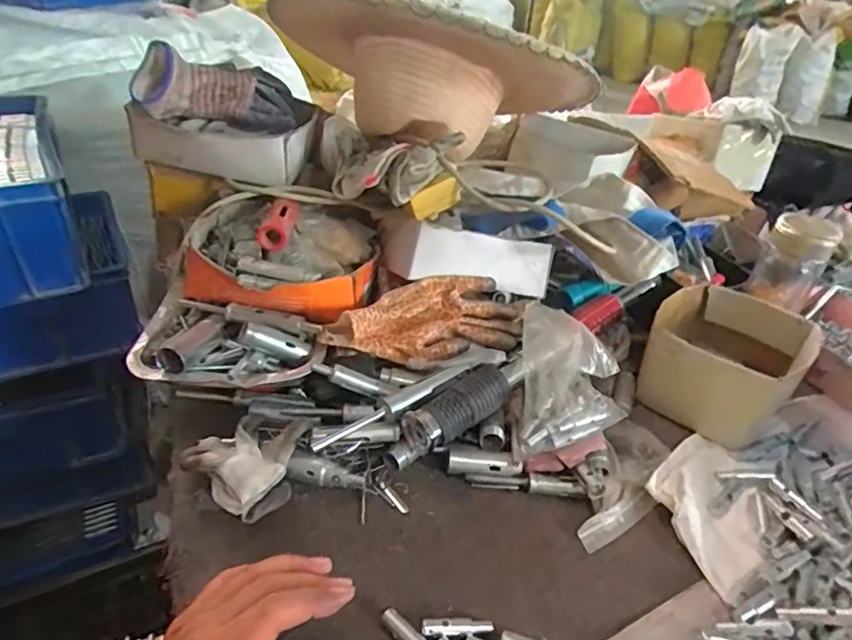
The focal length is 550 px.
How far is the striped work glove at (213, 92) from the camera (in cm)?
59.5
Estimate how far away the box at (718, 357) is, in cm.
61.7
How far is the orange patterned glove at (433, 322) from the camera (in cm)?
56.1
